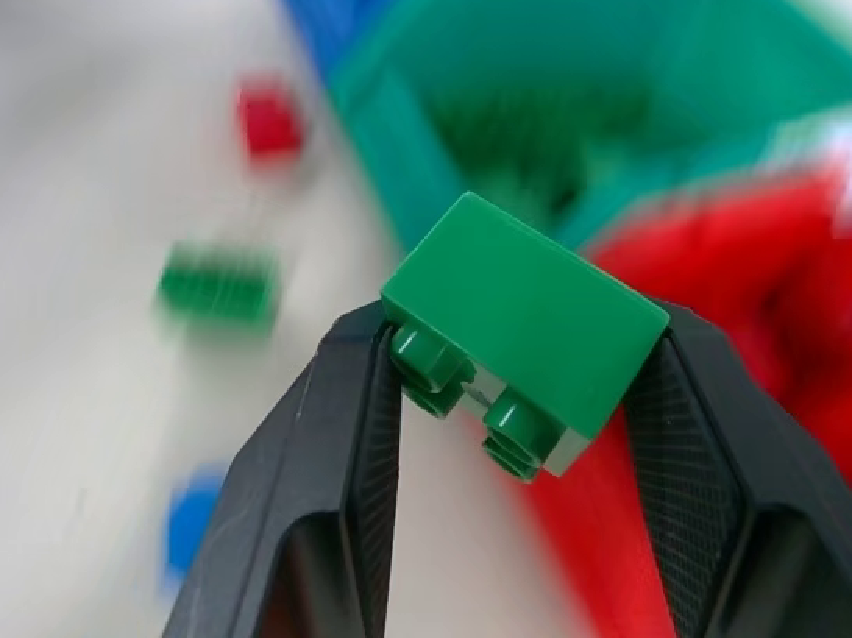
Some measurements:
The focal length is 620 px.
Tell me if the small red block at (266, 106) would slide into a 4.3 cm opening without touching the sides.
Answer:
yes
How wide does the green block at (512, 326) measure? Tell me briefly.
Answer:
For the green block at (512, 326), the width is 3 cm.
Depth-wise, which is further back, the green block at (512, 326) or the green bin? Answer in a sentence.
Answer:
Comparing how far the green block at (512, 326) and the green bin are from the camera, the farther is the green bin.
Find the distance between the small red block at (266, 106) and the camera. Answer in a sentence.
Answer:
The camera's distance to the small red block at (266, 106) comes out to 24 cm.
